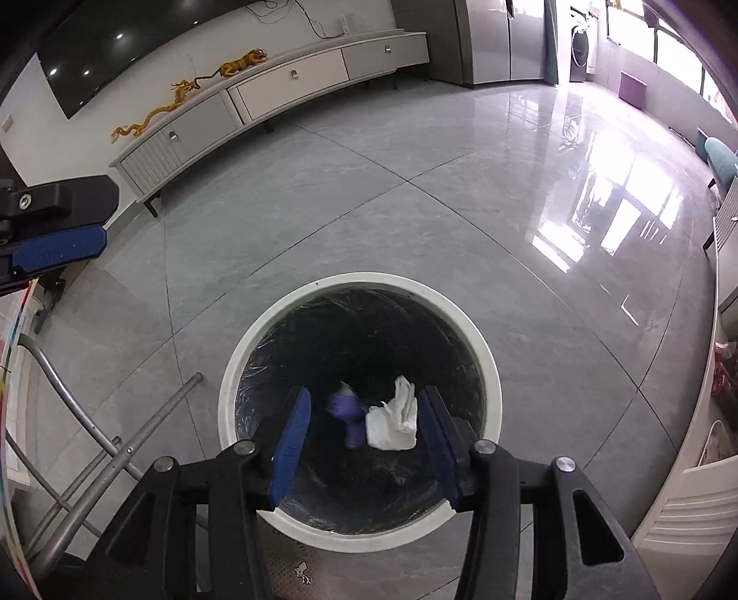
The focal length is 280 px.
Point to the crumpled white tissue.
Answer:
(391,423)

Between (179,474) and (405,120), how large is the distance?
1307 mm

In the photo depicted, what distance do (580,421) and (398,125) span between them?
116.7cm

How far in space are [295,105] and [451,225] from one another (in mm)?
1118

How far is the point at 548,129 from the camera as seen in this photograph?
2.750 ft

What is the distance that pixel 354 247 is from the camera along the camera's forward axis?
65.7cm

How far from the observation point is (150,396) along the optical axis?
0.573 meters

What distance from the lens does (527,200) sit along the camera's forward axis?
0.640 meters

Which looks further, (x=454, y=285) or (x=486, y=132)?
(x=486, y=132)

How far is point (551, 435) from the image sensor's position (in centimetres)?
38.1

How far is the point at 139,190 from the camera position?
0.921 metres

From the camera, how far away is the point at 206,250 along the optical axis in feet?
2.595

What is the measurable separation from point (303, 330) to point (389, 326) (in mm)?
92

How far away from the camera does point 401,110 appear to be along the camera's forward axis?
1052 millimetres

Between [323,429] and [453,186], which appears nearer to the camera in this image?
[323,429]

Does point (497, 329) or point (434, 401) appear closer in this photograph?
point (434, 401)

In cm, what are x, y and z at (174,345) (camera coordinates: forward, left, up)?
(63.2, 50.6, -6.5)

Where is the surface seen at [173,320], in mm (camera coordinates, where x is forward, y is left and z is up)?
(678, 545, 4)
